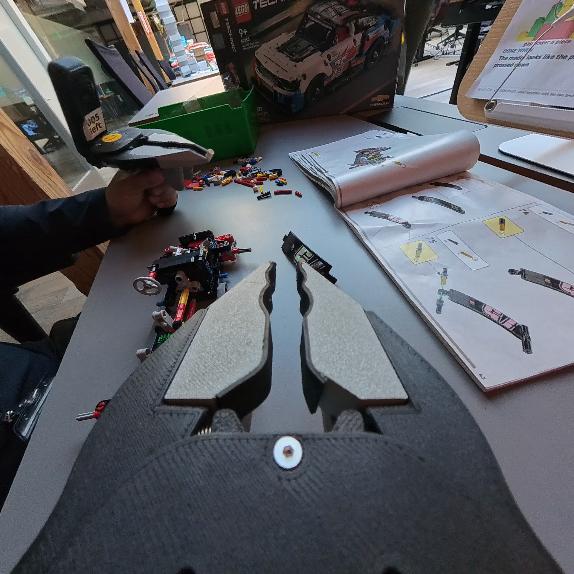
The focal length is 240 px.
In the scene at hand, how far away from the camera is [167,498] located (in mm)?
43

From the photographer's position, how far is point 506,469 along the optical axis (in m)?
0.130

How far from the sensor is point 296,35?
0.572m

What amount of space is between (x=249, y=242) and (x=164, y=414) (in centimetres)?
28.1

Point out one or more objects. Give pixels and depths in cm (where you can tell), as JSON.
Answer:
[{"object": "sticker", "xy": [305, 256]}, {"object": "open instruction booklet", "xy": [435, 242], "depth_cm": 25.2}, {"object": "partly built brick model", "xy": [189, 270], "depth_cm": 23.8}, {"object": "product box", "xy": [310, 56], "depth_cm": 59.2}, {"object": "green bin", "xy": [214, 124], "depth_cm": 52.1}, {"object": "grey steering wheel", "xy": [146, 285], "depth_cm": 22.1}]

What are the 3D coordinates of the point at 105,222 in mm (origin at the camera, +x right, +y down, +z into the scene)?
(-291, -104, 387)

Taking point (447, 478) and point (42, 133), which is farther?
point (42, 133)

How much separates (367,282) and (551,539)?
181 millimetres

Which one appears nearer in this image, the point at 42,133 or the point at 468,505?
the point at 468,505

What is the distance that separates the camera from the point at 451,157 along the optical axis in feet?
1.027

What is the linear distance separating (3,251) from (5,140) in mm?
659

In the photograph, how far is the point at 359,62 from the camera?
57.5cm

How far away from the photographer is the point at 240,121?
516 mm

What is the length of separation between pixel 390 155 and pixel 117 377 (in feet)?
1.387

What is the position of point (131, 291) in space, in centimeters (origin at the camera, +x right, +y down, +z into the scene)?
(-19.3, 0.5, 29.9)

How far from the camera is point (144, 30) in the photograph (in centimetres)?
427.5

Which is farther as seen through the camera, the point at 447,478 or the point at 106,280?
the point at 106,280

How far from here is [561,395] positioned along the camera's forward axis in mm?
148
